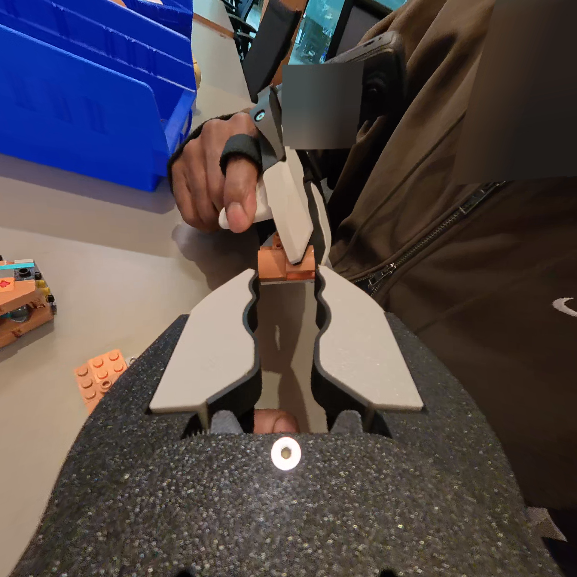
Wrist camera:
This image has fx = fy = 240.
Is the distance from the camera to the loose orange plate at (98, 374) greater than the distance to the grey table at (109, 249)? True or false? false
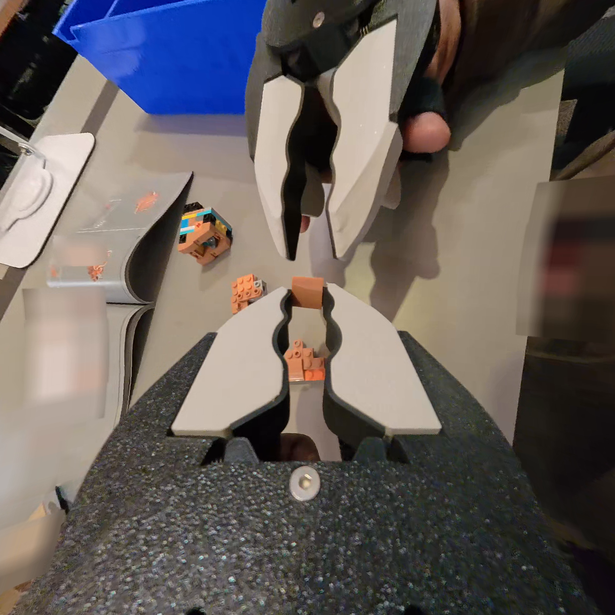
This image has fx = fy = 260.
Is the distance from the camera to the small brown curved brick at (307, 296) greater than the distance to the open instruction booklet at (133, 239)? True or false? false
